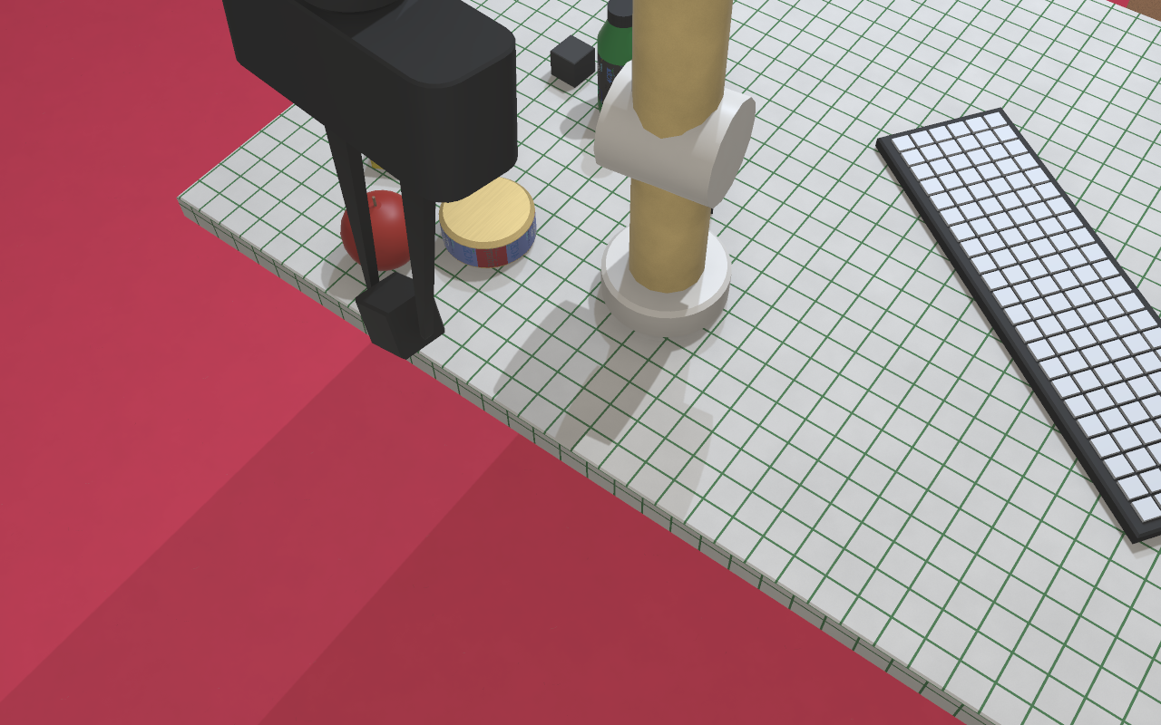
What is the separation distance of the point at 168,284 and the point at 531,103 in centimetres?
124.9

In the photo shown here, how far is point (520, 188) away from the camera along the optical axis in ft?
3.348

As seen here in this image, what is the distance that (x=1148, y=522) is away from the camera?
0.848 meters

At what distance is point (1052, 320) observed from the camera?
95.0 centimetres

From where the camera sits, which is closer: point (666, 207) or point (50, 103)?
point (666, 207)

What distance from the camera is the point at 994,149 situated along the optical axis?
106.1cm

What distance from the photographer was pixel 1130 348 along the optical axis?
933 mm

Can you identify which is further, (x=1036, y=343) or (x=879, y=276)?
(x=879, y=276)

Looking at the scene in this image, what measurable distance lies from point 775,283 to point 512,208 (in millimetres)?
239

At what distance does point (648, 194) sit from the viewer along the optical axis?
86.3cm

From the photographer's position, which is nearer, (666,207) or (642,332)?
(666,207)

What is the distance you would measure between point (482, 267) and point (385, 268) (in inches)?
3.35

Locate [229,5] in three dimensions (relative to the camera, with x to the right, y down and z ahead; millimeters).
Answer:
(-137, -139, 447)

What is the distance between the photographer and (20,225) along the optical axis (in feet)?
7.329

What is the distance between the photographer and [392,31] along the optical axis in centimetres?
39.9

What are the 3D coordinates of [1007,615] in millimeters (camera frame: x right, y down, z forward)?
(307, 182, 825)

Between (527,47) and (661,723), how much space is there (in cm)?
99.4
